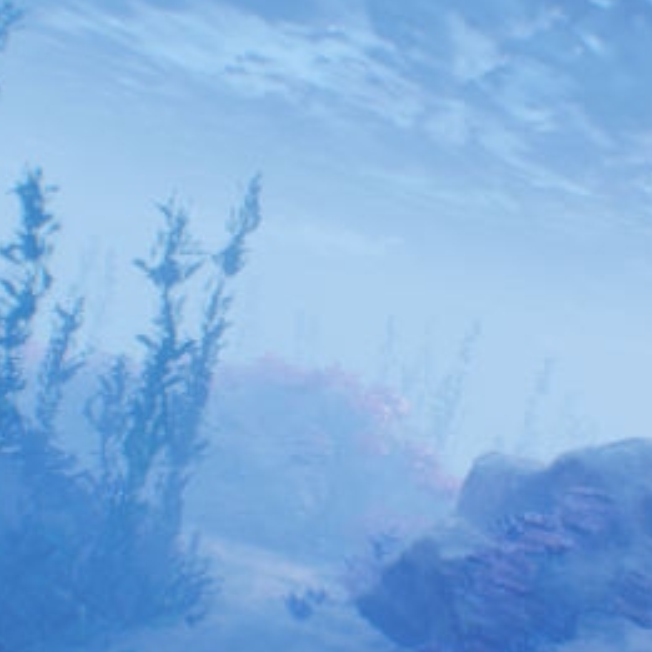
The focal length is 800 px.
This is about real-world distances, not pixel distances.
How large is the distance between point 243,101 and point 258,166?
373 inches

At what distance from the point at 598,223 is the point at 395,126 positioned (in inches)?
388

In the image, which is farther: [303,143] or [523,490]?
[303,143]

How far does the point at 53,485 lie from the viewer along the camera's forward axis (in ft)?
46.0

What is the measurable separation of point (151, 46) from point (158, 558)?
55.3 feet

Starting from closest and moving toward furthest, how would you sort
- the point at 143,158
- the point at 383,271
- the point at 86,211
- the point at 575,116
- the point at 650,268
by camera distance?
the point at 575,116, the point at 650,268, the point at 143,158, the point at 383,271, the point at 86,211

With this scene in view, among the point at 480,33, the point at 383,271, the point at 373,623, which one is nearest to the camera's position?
the point at 373,623

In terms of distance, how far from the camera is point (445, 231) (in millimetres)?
40606

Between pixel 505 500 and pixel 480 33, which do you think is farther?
pixel 480 33

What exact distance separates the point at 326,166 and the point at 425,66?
1373 centimetres

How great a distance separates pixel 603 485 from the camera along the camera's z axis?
453 inches

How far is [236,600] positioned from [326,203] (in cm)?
3042

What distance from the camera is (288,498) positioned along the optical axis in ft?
65.8

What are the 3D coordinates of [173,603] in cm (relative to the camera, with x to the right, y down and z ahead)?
(-238, 449, 1287)

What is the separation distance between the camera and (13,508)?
13123 millimetres

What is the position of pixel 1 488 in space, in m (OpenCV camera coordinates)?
(-5.08, 2.64, 13.18)

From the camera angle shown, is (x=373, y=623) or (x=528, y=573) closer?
(x=528, y=573)

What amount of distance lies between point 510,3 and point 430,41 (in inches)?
125

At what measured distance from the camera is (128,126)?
3766 centimetres

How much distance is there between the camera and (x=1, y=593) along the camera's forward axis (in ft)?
39.0

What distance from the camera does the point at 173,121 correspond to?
34372mm

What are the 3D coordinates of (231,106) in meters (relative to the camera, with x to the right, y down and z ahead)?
(-3.22, -7.78, 29.76)

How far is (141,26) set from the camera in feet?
80.0
